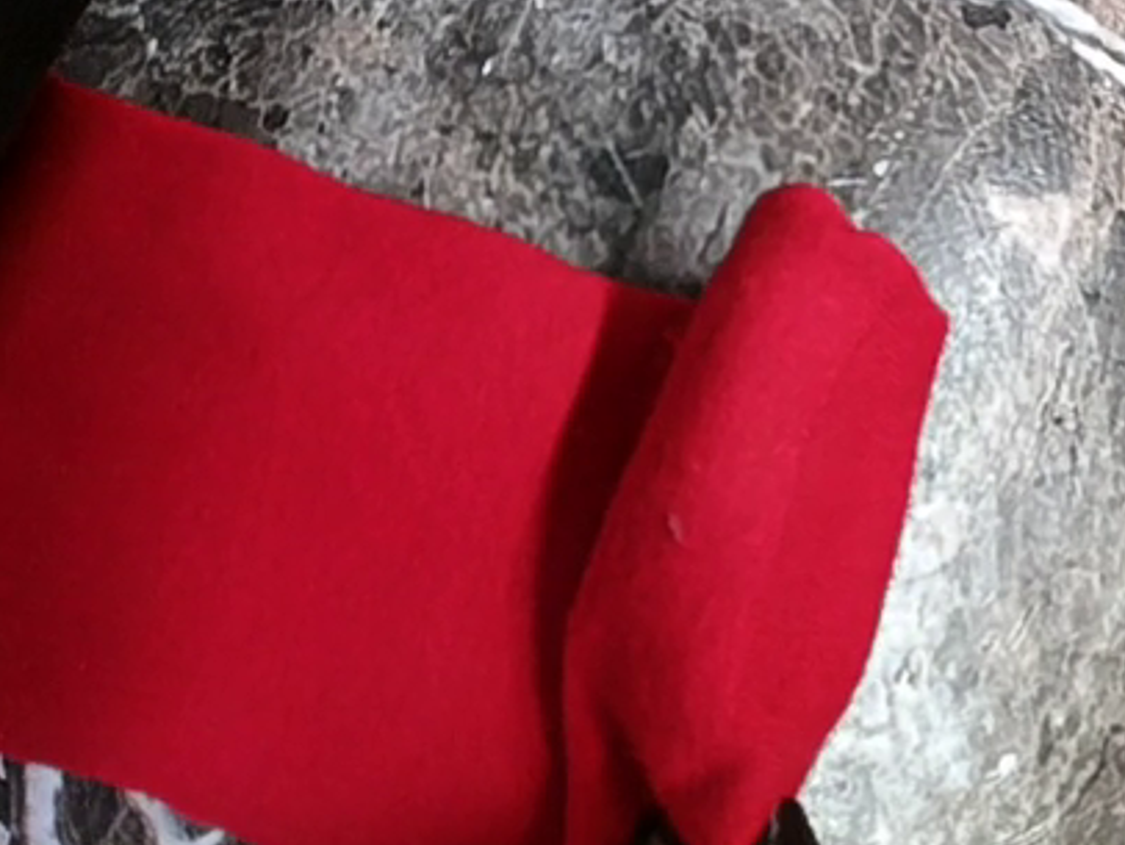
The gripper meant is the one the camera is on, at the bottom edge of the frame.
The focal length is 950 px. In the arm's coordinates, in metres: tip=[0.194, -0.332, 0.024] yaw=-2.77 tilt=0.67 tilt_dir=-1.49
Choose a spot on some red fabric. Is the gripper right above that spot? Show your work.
Red fabric: at (284, 505)
Where the gripper would land: (691, 796)
Gap right in the image ≈ -0.045 m
Gap up in the image ≈ 0.035 m
Image right, in the arm's axes = (cos(yaw), sin(yaw)) = (cos(-2.77), sin(-2.77)) = (-0.932, -0.363)
Image up, in the arm's axes = (-sin(yaw), cos(yaw)) = (0.363, -0.932)
Move = gap right · image right + gap up · image up = -0.045 · (-0.932, -0.363) + 0.035 · (0.363, -0.932) = (0.055, -0.016) m
Target = tip + move = (0.194, -0.332) + (0.055, -0.016) = (0.249, -0.348) m
Length of the move = √(0.055² + (-0.016)²) = 0.057 m
Lined up (within 0.02 m)? 0.057 ≥ 0.02, so no
